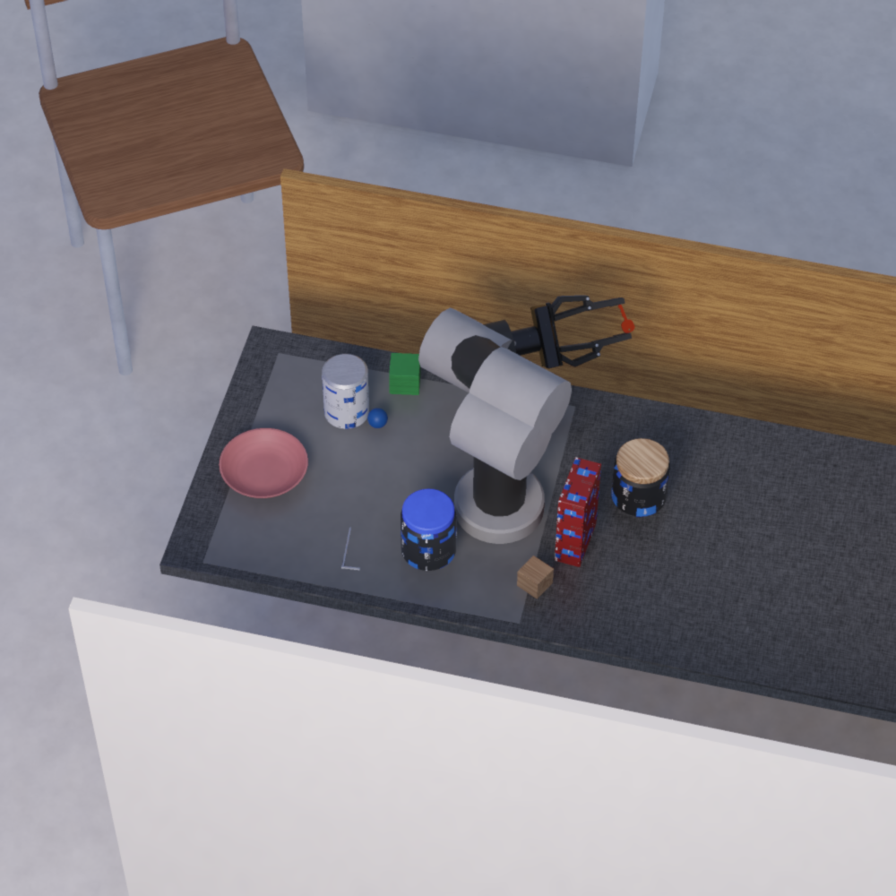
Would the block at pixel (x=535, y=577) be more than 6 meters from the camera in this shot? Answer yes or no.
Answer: No
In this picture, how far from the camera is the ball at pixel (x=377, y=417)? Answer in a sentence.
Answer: The z-distance from the camera to the ball at pixel (x=377, y=417) is 3.97 meters.
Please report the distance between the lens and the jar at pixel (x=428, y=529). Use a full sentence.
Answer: The camera's distance to the jar at pixel (x=428, y=529) comes out to 3.73 meters.
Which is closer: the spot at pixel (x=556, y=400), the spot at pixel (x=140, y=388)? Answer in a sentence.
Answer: Of the spot at pixel (x=556, y=400) and the spot at pixel (x=140, y=388), nearest the camera position is the spot at pixel (x=556, y=400).
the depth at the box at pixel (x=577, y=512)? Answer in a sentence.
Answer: The picture puts the box at pixel (x=577, y=512) at a depth of 3.71 meters.
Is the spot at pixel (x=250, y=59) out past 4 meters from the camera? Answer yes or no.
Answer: Yes
